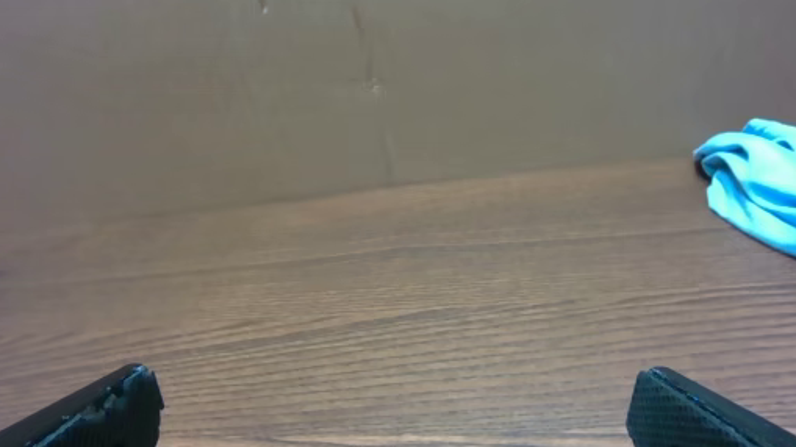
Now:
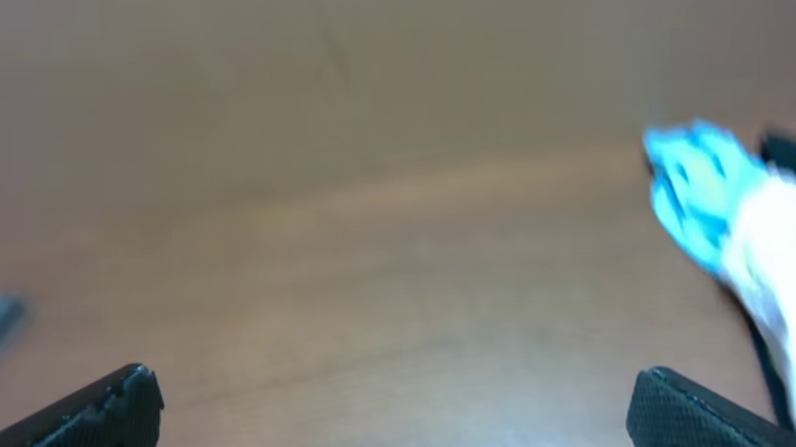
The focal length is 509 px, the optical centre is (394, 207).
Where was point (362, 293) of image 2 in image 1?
[355, 269]
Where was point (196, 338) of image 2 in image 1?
[155, 304]
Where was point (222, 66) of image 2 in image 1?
[250, 39]
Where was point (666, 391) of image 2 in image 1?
on the gripper
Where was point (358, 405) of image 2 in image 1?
[325, 370]
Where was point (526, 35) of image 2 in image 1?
[557, 24]
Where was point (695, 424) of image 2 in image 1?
on the gripper
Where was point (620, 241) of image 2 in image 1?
[669, 228]
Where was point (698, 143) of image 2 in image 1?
[759, 132]
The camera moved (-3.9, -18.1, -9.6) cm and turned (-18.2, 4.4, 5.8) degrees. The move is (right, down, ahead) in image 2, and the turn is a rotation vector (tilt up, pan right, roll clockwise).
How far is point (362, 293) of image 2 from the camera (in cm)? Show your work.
Same point in image 1: (355, 269)
Lens distortion: small
With the camera's turn undone = (355, 269) rotated by (18.2, -4.4, -5.8) degrees = (313, 112)
Disparity in y = 112 − 293 = -181 px
Pixels from centre = 112 − 207 = -95 px
Depth = (focal length × move down − pixels from centre × move ahead) ÷ disparity = (509 × (-18.1) − (-95) × (-9.6)) ÷ (-181) = (-9212.9 − 912) ÷ (-181) = -10124.9 ÷ (-181) = 55.9 cm
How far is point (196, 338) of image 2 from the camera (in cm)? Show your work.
Same point in image 1: (155, 304)
Lens distortion: small
With the camera's turn undone = (155, 304) rotated by (18.2, -4.4, -5.8) degrees = (113, 168)
Disparity in y = 168 − 338 = -170 px
Pixels from centre = 168 − 207 = -39 px
Depth = (focal length × move down − pixels from centre × move ahead) ÷ disparity = (509 × (-18.1) − (-39) × (-9.6)) ÷ (-170) = (-9212.9 − 374.4) ÷ (-170) = -9587.3 ÷ (-170) = 56.4 cm
